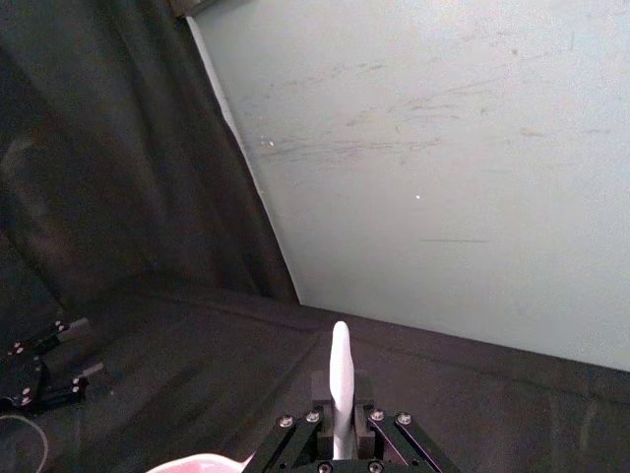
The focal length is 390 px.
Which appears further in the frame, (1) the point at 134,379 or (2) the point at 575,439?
(1) the point at 134,379

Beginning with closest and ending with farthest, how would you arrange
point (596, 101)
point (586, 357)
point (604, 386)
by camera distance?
point (604, 386) < point (596, 101) < point (586, 357)

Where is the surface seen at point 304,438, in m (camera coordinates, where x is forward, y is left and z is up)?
(0.125, 0.003, -0.065)

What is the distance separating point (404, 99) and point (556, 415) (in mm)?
507

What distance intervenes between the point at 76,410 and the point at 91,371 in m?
0.169

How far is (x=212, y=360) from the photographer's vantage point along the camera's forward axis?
522 mm

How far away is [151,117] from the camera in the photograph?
84.1cm

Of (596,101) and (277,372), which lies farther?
(596,101)

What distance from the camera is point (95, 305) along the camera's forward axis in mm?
814

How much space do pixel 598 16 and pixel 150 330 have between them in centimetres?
77.1

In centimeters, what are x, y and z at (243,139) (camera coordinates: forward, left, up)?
(92.6, 16.9, 23.3)

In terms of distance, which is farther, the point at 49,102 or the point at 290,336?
the point at 49,102

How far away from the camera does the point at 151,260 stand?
92.4 centimetres

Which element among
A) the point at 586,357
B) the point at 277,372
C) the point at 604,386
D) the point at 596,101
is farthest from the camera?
the point at 586,357

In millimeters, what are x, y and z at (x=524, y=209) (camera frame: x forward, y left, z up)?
(627, -341, 45)

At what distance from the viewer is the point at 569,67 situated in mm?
505

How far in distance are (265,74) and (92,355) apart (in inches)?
24.11

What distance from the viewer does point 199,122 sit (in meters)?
0.872

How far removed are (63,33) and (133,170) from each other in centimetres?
28.5

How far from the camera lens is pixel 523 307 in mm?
714

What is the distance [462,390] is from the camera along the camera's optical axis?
1.206 feet

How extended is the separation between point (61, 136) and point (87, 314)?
0.367m

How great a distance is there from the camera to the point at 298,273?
1052mm
